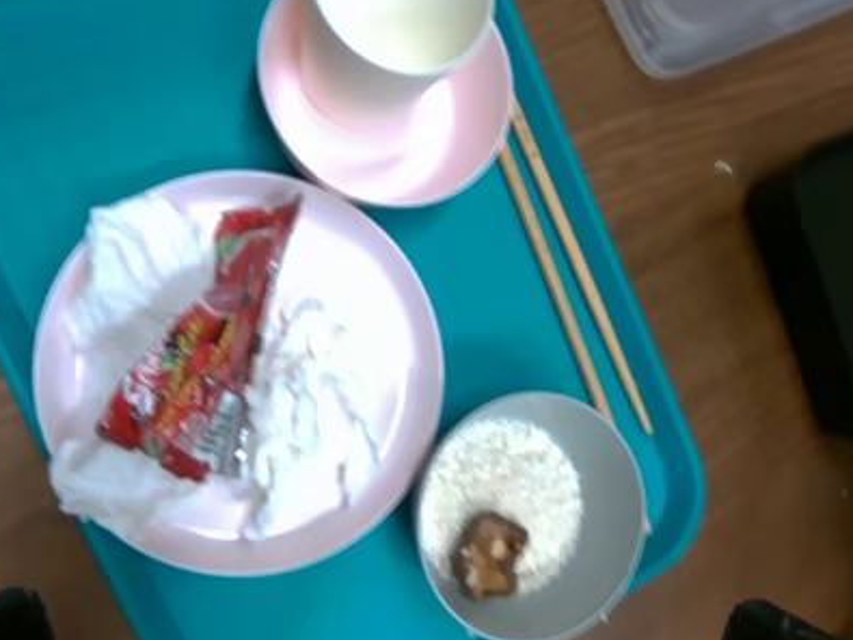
Would a straight-line move of 15cm from the gripper's fingertips be too short to reach the wooden stick @ (633,398)? Answer yes or no.
Yes.
Left or right: which way does the round pale pink plate @ (346,267) travel to reach the wooden stick @ (633,398) in this shot?
Right.
Where is the round pale pink plate @ (346,267) vertically in the frame compared to the wooden stick @ (633,398), up or down?
Up.
